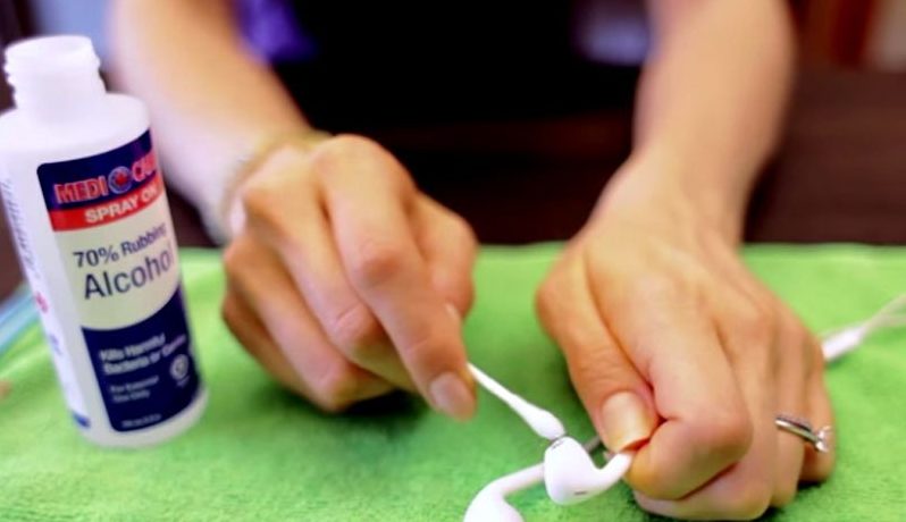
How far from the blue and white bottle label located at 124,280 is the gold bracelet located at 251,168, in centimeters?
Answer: I get 11.6 cm.
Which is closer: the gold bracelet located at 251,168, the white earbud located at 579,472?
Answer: That's the white earbud.
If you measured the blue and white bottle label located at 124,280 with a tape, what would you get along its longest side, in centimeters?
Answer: It's 8.8 cm long.
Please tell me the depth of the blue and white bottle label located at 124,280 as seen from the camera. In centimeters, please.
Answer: I'd say 49.1 cm.
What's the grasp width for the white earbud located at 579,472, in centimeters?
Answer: The white earbud located at 579,472: about 1.9 cm.
